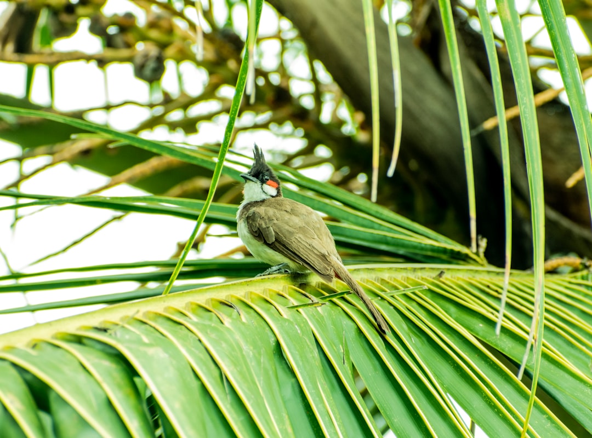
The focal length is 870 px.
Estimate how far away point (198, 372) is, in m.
0.444
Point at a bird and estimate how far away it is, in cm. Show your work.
Position in the image: (291, 235)
Edge pixels: (242, 174), (387, 332)
Apparent size = sqrt((387 - 242)^2 + (332 - 174)^2) = 214 px
Actual size ≈ 17.8 cm
Depth = focal length * actual size / apparent size = 870 * 17.8 / 214 = 72.4 cm
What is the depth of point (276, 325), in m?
0.493
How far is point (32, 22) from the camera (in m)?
0.935
